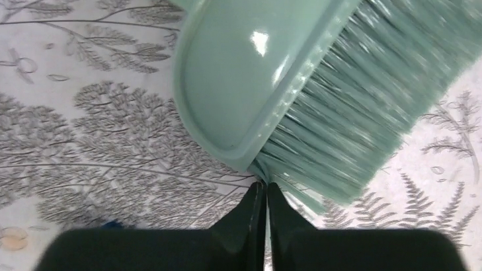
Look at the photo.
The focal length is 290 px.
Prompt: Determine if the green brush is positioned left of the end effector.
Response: No

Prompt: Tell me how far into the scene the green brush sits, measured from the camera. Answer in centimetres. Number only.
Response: 12.0

